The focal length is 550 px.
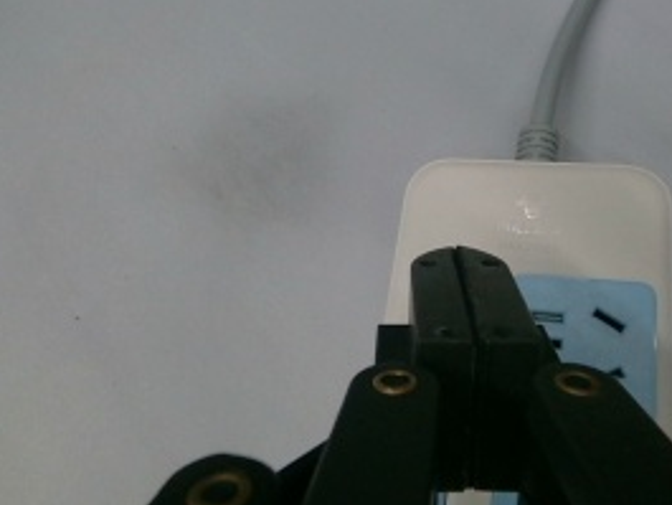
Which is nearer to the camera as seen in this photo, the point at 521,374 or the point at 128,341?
the point at 521,374

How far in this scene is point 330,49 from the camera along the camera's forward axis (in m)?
0.217

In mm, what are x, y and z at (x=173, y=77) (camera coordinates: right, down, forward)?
(-66, -72, 236)

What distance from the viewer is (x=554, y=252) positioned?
0.134 meters

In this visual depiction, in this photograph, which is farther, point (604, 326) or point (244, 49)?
point (244, 49)

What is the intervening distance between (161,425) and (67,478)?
3.4 centimetres

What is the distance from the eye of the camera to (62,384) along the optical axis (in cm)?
19.6

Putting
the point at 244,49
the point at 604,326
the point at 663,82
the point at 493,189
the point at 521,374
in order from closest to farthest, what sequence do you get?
the point at 521,374 < the point at 604,326 < the point at 493,189 < the point at 663,82 < the point at 244,49

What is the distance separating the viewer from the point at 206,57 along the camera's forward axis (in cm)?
23.4

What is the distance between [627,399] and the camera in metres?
0.063

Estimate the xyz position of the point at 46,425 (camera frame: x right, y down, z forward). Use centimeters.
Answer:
(-9.4, 5.7, 19.2)

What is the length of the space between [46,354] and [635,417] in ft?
0.645

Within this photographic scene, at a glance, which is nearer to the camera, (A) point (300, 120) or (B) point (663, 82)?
(B) point (663, 82)

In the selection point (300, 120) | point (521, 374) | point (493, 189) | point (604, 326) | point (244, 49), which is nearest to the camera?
point (521, 374)

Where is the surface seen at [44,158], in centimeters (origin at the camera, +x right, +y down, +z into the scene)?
(-11.8, -3.9, 24.0)

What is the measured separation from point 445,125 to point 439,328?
12.7 centimetres

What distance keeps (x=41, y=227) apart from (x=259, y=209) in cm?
9.1

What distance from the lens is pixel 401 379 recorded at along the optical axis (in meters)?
0.071

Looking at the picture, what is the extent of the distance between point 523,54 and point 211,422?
0.163 meters

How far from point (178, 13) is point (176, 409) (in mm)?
170

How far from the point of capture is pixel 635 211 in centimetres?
13.2

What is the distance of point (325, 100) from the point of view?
208mm

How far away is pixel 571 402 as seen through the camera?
0.207 ft
